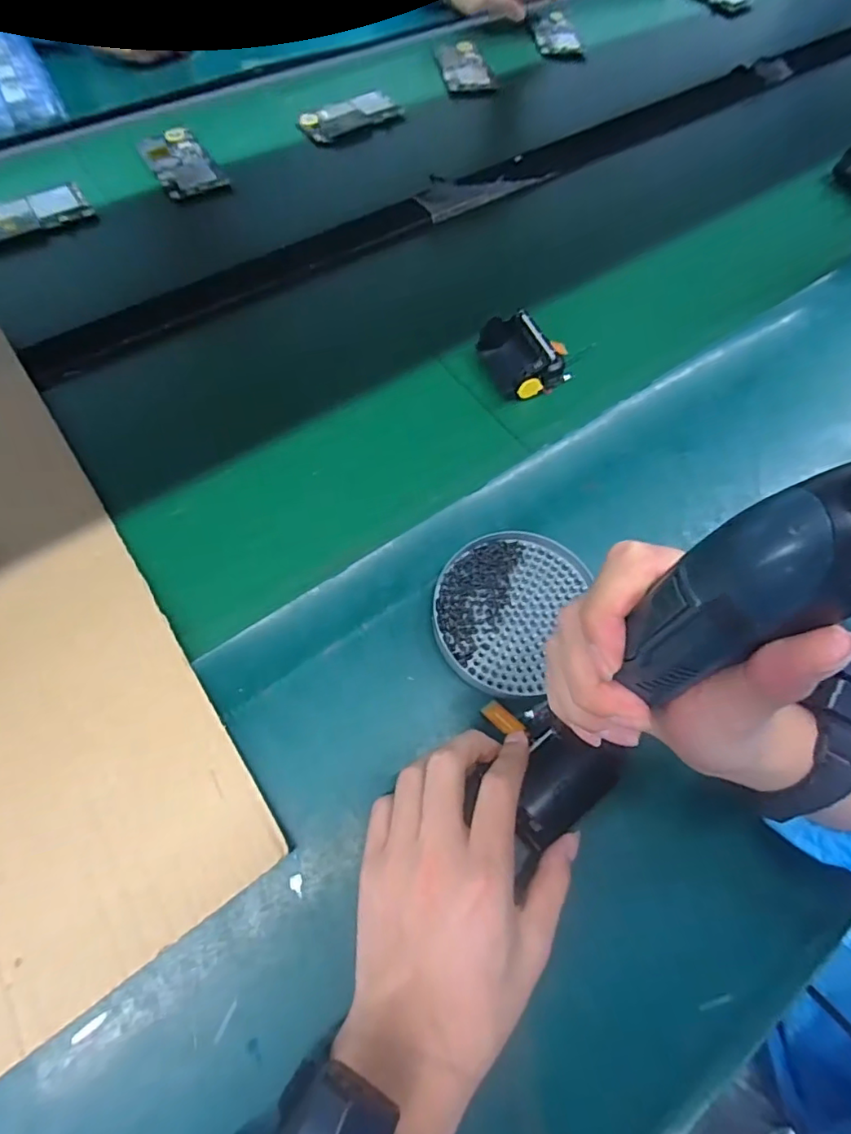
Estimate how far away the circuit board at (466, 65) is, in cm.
73.3
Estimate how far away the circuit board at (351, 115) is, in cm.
66.6
